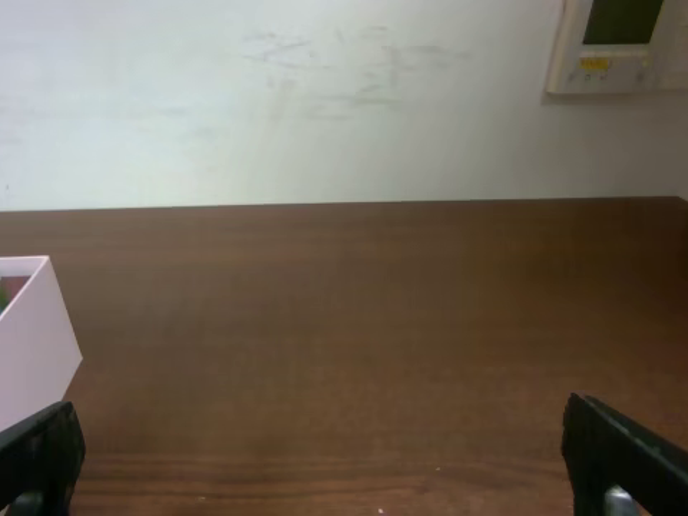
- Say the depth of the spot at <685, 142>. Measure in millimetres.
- 652 millimetres from the camera.
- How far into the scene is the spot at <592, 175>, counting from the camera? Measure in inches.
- 26.1 inches or so.
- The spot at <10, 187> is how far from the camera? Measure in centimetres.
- It's 56.5 centimetres away.
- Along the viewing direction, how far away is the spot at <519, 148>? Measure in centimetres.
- Somewhere near 62.9 centimetres.
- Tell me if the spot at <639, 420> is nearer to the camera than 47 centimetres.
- Yes
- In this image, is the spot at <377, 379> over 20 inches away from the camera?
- No
